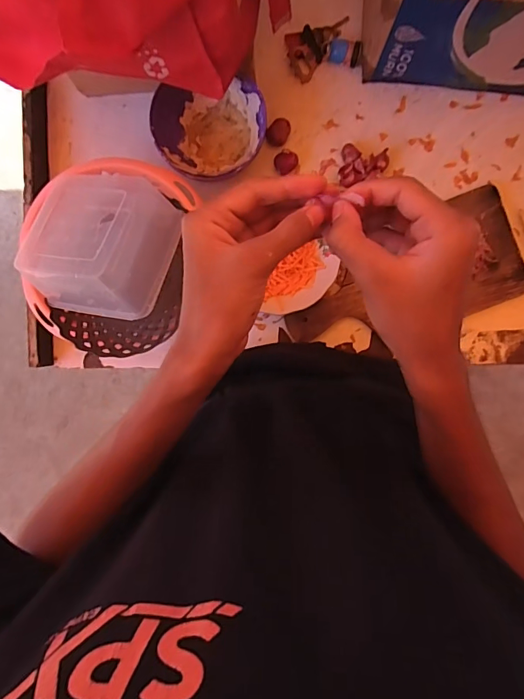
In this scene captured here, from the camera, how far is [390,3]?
48.6cm

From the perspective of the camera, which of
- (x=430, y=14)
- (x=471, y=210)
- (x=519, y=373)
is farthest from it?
(x=519, y=373)

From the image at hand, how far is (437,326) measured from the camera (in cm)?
25.1

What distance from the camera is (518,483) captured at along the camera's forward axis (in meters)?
1.379

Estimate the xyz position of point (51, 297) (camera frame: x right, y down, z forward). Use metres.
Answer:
(-0.277, -0.068, 0.566)

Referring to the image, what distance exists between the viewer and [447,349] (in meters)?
0.256

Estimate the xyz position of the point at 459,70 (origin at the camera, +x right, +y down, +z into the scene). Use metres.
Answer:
(0.258, -0.365, 0.564)

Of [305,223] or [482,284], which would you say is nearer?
[305,223]

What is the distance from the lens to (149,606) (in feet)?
0.592

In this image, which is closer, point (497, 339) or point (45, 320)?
point (45, 320)

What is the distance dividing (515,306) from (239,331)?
1.769 feet

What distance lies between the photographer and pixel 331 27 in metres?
0.621

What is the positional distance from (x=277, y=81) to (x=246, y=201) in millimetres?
481

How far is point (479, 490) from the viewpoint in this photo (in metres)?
0.305

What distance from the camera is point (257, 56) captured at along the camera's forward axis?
643mm

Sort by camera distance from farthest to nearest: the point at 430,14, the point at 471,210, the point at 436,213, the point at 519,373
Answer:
the point at 519,373 → the point at 471,210 → the point at 430,14 → the point at 436,213

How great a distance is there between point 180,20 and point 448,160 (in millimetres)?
409

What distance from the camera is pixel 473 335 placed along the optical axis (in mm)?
630

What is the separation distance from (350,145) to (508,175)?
0.236 metres

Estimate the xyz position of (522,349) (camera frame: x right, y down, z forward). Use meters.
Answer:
(0.388, 0.000, 0.642)

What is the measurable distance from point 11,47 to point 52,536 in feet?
1.533

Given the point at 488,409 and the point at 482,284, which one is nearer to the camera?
the point at 482,284

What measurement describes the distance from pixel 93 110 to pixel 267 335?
1.372 ft
